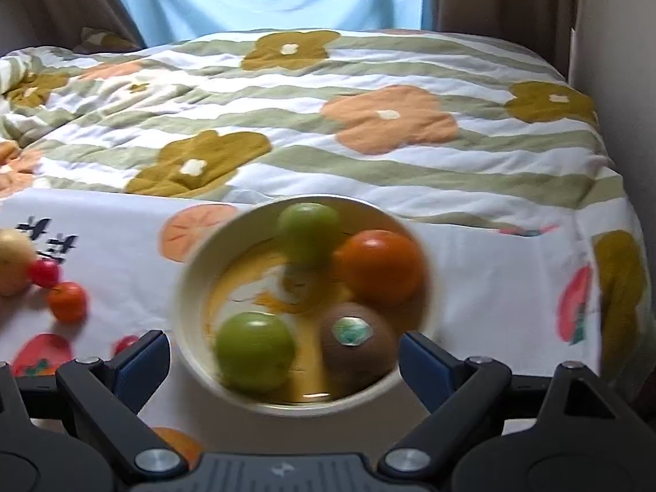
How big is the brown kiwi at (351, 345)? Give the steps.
Actual size ~ 4.8 cm
Edge pixels: (323, 361), (389, 325)
Size in pixels = sqrt((389 - 323)**2 + (361 - 325)**2) = 75 px
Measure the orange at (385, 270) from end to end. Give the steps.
Actual size ~ 6.1 cm
Edge pixels: (351, 236), (410, 295)
Size in pixels = sqrt((410 - 351)**2 + (295 - 236)**2) = 83 px
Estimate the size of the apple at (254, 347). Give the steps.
Actual size ~ 5.3 cm
Edge pixels: (254, 311), (254, 392)
Size in pixels = 392 - 311 = 81 px
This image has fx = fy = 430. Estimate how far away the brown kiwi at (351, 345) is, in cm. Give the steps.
Depth = focal length * actual size / size in pixels = 430 * 4.8 / 75 = 27.5 cm
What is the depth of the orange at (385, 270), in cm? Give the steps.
Depth = focal length * actual size / size in pixels = 430 * 6.1 / 83 = 31.6 cm
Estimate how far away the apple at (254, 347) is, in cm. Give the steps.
Depth = focal length * actual size / size in pixels = 430 * 5.3 / 81 = 28.1 cm
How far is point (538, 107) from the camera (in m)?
0.800
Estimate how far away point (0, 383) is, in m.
0.072
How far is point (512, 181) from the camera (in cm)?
65.4
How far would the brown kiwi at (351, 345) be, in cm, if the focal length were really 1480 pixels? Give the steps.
Depth = focal length * actual size / size in pixels = 1480 * 4.8 / 75 = 94.7 cm
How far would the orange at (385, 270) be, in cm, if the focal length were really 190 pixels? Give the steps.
Depth = focal length * actual size / size in pixels = 190 * 6.1 / 83 = 14.0 cm
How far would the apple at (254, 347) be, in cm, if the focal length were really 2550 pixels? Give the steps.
Depth = focal length * actual size / size in pixels = 2550 * 5.3 / 81 = 166.9 cm
